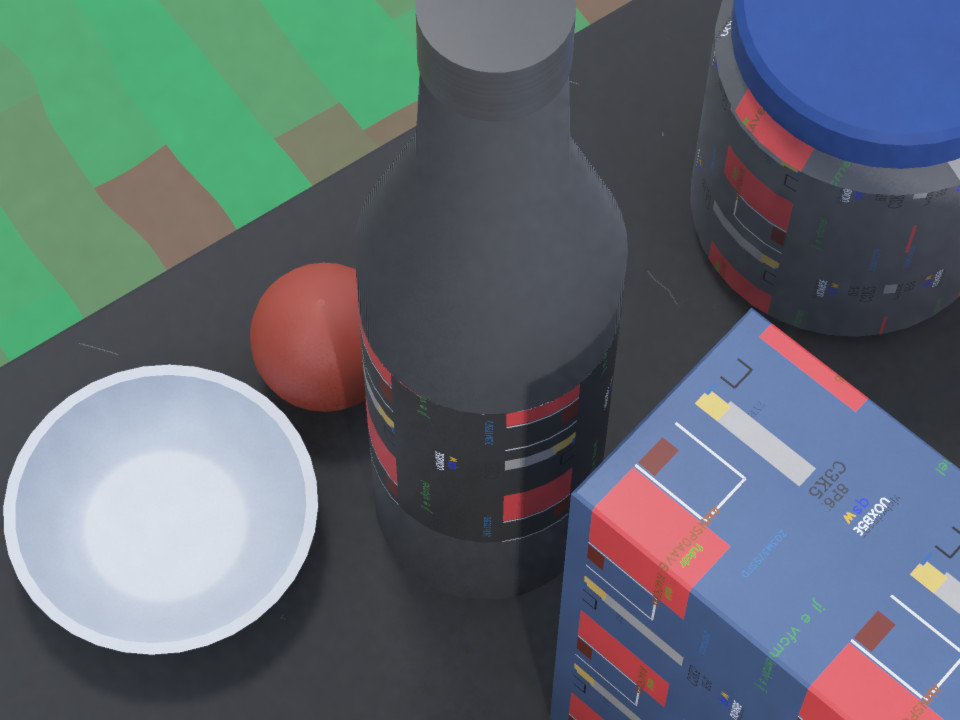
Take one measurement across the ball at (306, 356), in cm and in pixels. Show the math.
Real size ~ 3.8 cm
Opposite edges: (300, 267), (311, 410)
Apparent size = sqrt((311 - 300)**2 + (410 - 267)**2) = 143 px
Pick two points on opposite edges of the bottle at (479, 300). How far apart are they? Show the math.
Real size ~ 5.8 cm
Opposite edges: (358, 300), (622, 300)
Apparent size = 622 - 358 = 264 px
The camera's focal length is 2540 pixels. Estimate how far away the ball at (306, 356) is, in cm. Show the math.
Distance from the camera = focal length * real size / apparent size = 2540 * 3.8 / 143 = 67.5 cm
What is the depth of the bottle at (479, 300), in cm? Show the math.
Distance from the camera = focal length * real size / apparent size = 2540 * 5.8 / 264 = 55.8 cm
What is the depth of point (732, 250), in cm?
68.6
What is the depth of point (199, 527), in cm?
67.1
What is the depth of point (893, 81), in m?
0.62
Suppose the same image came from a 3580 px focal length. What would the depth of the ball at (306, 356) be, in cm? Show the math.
Distance from the camera = focal length * real size / apparent size = 3580 * 3.8 / 143 = 95.1 cm
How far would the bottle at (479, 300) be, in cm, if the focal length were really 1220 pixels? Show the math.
Distance from the camera = focal length * real size / apparent size = 1220 * 5.8 / 264 = 26.8 cm
